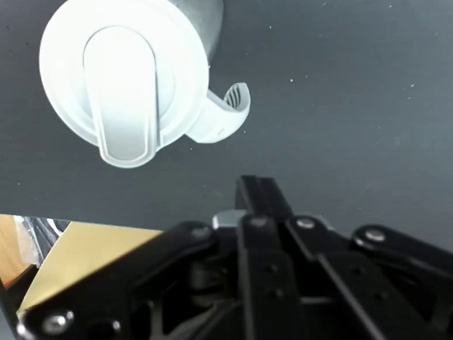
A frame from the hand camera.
Input: Which way, right or left, would the white handle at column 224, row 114 travel in the picture if someone kicked it straight at the white lid?
A) right
B) left
Output: B) left
Input: Which side of the white lid is the midpoint between the white handle and the white lid, left or right?
A) left
B) right
Output: B) right
Input: Using screen coordinates where y increases downward, is the dy needed to move a cursor from the white lid to the white handle negative or positive?
A) negative
B) positive
Output: B) positive
